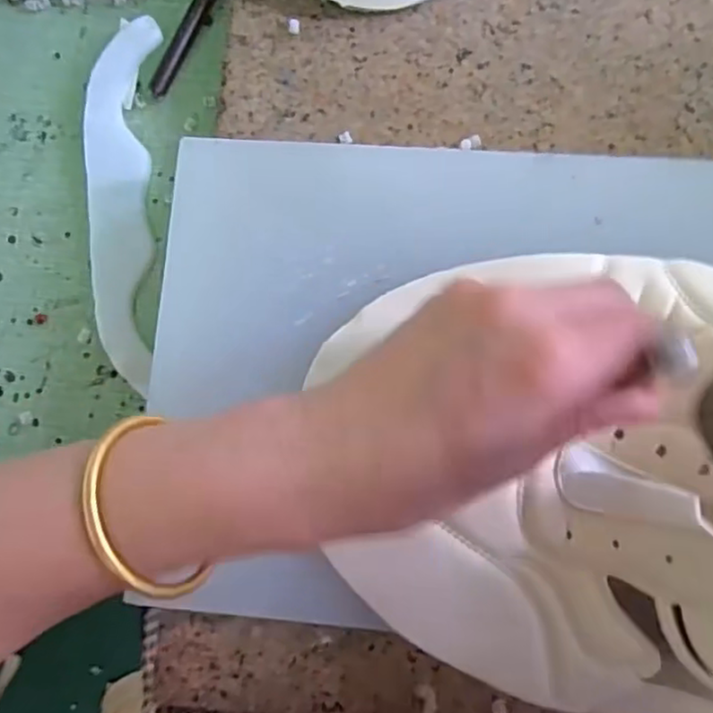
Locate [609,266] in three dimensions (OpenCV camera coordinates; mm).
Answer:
(103, -37, 262)

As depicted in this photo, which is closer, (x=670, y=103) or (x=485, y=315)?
(x=485, y=315)

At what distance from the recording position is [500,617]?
9.78 inches

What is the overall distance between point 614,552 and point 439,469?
3.40 inches

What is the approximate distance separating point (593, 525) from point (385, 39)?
0.24m

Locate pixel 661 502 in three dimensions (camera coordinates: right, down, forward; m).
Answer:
(0.100, 0.047, 0.220)

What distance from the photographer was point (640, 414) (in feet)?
0.72

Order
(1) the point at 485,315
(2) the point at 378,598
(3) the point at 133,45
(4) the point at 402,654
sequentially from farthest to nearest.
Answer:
(3) the point at 133,45 → (4) the point at 402,654 → (2) the point at 378,598 → (1) the point at 485,315

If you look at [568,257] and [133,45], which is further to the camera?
[133,45]

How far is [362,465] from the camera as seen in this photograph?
0.612ft

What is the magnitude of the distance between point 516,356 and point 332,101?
0.18m

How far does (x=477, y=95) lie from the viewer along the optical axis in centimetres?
30.1

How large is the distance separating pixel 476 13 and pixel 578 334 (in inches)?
7.85

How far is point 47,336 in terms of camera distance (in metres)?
0.32

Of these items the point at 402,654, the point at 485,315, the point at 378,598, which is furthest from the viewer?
the point at 402,654

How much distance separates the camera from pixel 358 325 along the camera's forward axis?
262 millimetres

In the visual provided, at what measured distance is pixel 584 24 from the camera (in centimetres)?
30.1

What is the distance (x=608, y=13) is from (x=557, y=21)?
0.03m

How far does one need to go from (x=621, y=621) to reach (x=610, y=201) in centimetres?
16.2

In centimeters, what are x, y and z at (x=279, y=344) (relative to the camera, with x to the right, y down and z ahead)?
(-3.2, -0.5, 26.6)

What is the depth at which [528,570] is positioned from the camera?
242 mm

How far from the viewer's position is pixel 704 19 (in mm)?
300
